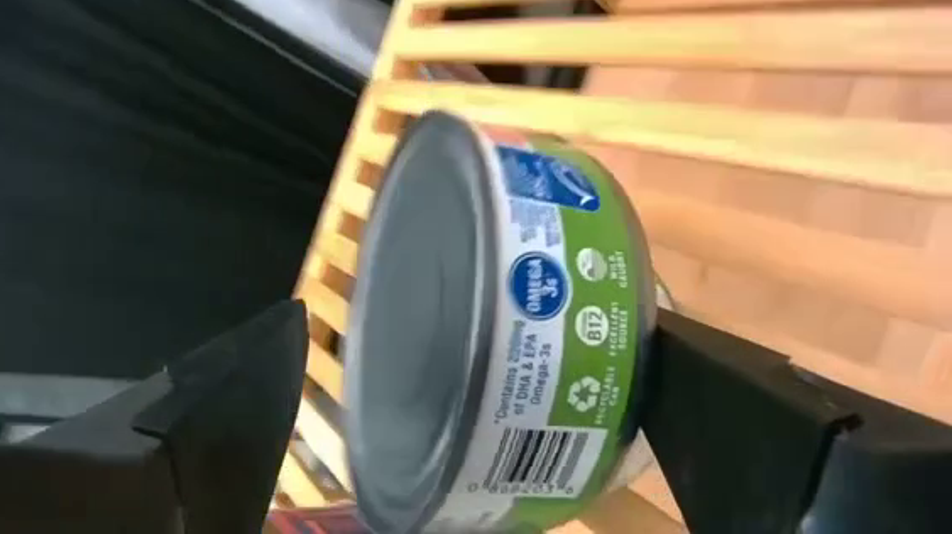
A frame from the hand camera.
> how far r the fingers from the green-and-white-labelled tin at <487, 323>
0.9 inches
